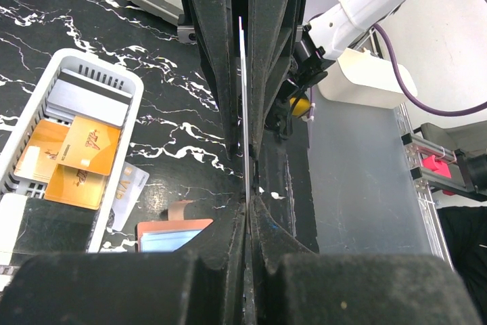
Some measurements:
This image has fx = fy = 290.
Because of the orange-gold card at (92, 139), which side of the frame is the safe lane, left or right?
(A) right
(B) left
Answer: (A)
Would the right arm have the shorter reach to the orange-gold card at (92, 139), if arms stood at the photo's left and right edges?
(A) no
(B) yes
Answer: (A)
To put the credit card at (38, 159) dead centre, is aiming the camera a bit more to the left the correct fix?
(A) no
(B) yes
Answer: (B)
